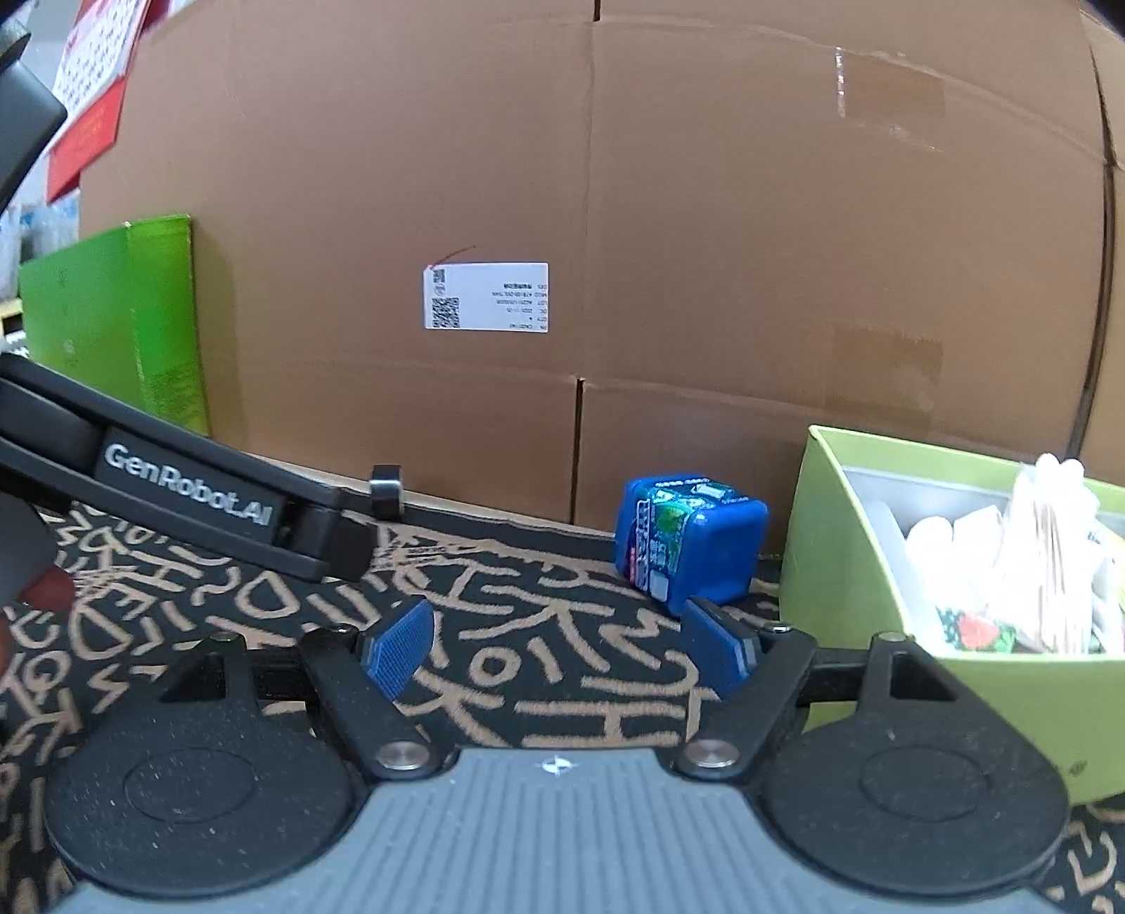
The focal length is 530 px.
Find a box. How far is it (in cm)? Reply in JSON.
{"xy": [841, 591], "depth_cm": 15.5}
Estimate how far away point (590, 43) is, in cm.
21.6
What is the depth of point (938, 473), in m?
0.218
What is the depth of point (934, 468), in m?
0.218
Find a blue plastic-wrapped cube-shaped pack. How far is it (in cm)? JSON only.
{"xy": [689, 538], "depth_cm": 23.0}
